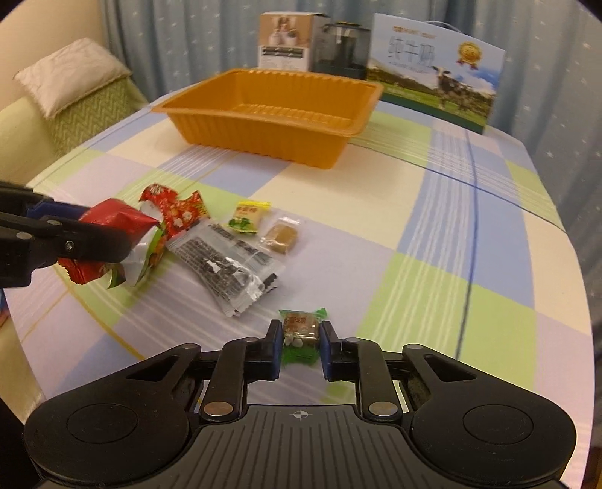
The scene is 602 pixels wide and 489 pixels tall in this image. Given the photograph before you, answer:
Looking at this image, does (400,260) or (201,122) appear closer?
(400,260)

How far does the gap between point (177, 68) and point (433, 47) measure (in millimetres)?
1080

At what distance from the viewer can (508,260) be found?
22.9 cm

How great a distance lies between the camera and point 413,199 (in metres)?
0.283

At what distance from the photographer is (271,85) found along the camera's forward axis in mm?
412

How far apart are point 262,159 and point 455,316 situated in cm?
26.8

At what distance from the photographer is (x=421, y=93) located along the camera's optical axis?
473mm

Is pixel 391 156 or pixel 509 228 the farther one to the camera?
pixel 391 156

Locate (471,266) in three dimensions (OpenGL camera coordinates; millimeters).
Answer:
(154, -6, -221)

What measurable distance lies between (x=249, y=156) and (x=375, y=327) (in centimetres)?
25.3

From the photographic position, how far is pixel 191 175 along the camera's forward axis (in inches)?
11.80

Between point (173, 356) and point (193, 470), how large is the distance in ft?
0.158

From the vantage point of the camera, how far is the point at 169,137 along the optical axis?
37.2cm

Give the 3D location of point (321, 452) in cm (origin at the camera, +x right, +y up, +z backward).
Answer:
(0.4, -3.7, -4.5)

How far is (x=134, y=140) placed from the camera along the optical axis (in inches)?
14.74

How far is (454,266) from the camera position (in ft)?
0.724

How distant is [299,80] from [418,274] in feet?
1.205

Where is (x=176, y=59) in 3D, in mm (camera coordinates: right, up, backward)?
(-548, 884, -919)

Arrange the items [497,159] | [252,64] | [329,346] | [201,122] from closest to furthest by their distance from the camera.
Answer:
[329,346], [201,122], [497,159], [252,64]

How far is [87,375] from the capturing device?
0.143 meters

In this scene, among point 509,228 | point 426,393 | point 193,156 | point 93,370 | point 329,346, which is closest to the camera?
point 426,393

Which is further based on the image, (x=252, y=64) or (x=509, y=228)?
(x=252, y=64)

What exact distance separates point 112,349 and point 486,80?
69.0cm
